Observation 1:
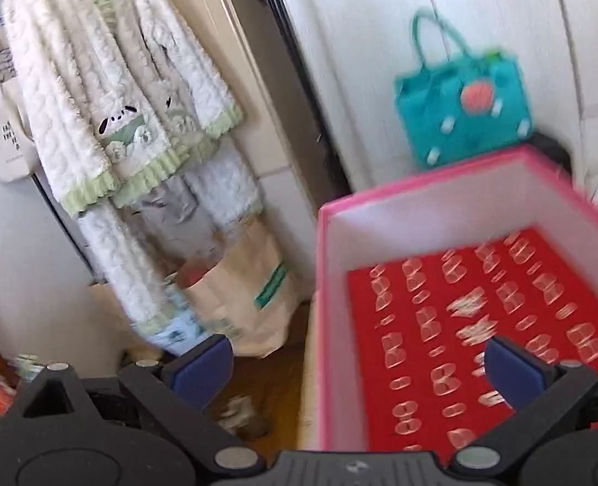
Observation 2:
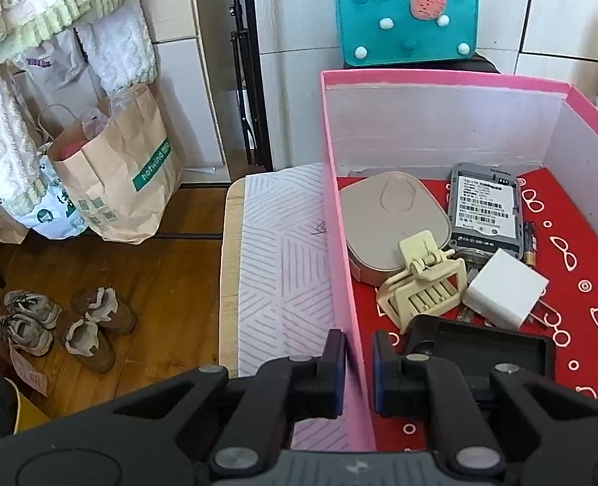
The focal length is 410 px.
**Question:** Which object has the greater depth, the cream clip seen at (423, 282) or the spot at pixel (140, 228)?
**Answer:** The spot at pixel (140, 228)

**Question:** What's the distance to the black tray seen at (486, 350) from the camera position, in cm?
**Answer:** 20.8 cm

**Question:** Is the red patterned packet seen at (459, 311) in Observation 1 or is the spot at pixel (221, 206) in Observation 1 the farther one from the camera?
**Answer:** The spot at pixel (221, 206) in Observation 1

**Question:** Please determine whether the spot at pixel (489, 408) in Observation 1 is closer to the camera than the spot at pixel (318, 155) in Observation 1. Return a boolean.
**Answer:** True

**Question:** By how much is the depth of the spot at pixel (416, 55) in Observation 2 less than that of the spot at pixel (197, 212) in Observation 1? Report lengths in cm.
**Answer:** 61.7 cm

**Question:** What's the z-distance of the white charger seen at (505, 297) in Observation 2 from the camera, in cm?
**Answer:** 22.2 cm

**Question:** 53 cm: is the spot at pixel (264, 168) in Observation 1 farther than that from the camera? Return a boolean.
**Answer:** True

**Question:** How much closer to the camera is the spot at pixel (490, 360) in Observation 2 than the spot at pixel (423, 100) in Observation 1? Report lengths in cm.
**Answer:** 61.9 cm

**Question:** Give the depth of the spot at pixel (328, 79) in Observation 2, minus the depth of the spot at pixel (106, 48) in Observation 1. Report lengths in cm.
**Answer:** -51.1 cm

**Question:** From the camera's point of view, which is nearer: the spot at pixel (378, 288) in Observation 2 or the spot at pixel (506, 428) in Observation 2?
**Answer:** The spot at pixel (506, 428) in Observation 2

